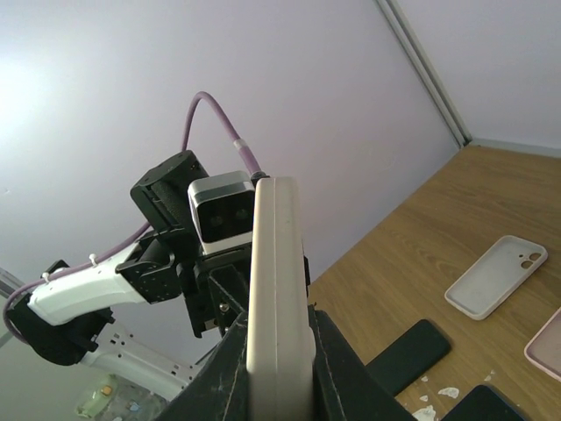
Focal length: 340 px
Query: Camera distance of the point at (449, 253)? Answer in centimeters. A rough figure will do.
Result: The depth is 63 cm.
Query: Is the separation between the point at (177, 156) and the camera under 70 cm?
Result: yes
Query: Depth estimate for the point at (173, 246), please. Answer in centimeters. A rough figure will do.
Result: It's about 34 cm away.
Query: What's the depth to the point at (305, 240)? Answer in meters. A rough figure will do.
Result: Approximately 0.87 m.
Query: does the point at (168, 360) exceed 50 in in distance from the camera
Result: no
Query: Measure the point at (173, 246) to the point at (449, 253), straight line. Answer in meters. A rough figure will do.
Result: Close to 0.51 m.
